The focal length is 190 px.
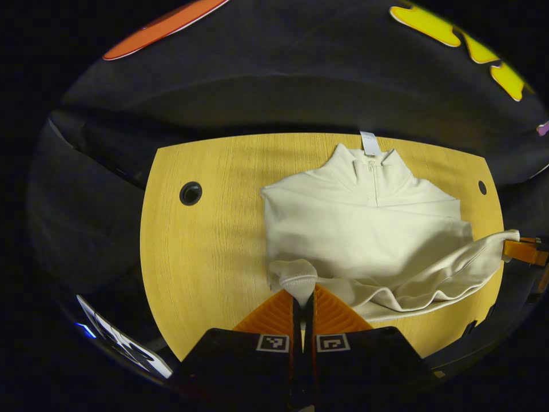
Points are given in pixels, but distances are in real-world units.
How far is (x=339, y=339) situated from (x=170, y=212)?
356 millimetres

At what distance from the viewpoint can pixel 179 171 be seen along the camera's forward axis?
342 mm

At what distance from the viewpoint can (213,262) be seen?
0.282 m

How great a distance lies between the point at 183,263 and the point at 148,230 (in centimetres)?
11.8

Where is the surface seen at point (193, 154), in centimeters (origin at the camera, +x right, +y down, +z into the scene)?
(-17.8, -12.3, 35.1)

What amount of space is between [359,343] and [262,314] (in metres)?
0.061

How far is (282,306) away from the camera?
10.2cm

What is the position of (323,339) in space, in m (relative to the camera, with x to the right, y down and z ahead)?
(0.018, 0.066, 0.058)

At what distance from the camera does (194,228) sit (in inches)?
11.96

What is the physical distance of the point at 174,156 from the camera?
35.7 centimetres

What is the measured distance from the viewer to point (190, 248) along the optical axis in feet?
0.966

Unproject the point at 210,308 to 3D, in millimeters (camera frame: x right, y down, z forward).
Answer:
(-120, 197, 259)

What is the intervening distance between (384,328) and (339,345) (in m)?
0.026

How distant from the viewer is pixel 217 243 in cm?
29.1

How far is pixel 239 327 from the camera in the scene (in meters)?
0.078

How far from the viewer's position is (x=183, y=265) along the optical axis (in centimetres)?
28.7

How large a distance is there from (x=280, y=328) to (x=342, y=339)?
0.115ft
